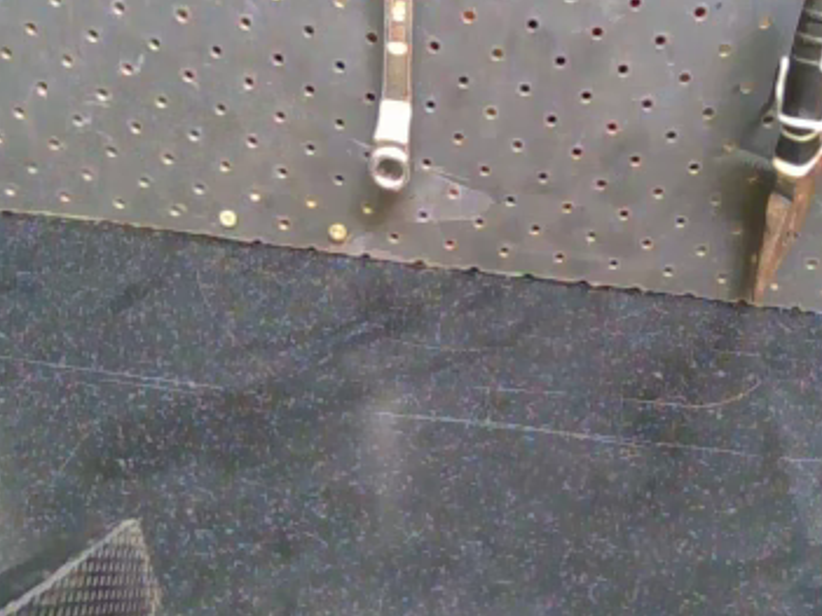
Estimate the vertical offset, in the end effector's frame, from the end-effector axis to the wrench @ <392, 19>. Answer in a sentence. It's 0.03 metres up in the gripper's frame.
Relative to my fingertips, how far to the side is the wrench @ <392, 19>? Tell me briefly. 0.06 metres left, more or less.
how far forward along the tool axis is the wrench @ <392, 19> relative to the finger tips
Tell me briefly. Estimated 0.23 metres.
